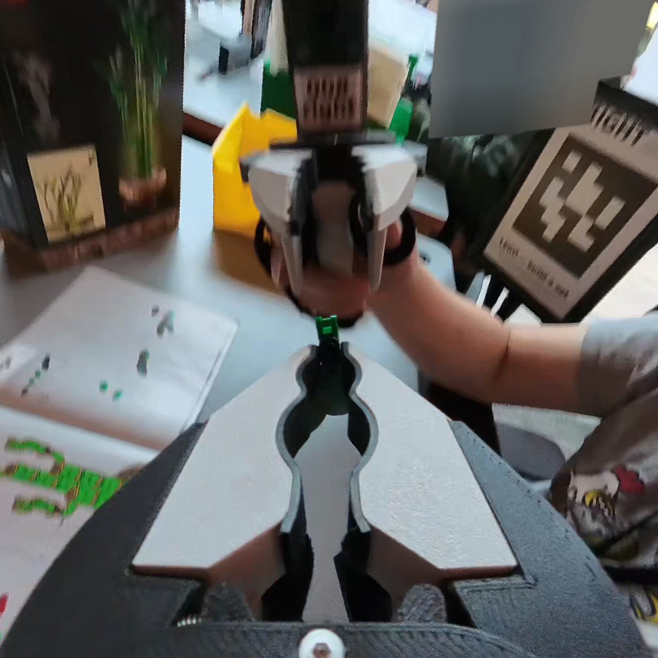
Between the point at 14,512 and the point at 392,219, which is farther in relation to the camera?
the point at 14,512

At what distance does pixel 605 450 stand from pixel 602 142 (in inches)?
17.31

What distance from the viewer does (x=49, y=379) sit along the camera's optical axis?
0.339 m

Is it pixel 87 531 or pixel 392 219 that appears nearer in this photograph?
pixel 87 531

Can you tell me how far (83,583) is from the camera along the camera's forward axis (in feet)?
0.188

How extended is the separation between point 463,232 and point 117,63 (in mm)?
829

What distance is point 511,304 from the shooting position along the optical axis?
0.734 m

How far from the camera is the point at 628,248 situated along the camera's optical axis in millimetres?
564

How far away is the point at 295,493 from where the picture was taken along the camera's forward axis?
73 millimetres

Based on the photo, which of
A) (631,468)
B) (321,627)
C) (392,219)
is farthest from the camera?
(631,468)

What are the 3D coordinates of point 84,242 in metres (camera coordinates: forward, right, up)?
(0.450, -0.268, 0.090)

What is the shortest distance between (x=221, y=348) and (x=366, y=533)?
390mm

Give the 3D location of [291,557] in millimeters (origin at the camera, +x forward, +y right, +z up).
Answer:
(71, -7, -45)

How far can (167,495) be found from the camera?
0.073m

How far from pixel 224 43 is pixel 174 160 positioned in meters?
0.610

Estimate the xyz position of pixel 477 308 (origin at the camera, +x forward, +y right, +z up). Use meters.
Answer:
(0.410, 0.155, 0.018)

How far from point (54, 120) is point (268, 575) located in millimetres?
436

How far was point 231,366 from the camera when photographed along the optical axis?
423 millimetres

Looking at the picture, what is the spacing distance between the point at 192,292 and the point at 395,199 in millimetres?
387

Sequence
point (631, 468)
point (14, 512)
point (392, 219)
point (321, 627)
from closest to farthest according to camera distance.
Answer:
point (321, 627) < point (392, 219) < point (14, 512) < point (631, 468)

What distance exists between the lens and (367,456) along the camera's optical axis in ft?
0.272

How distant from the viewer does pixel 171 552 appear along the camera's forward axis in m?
0.062
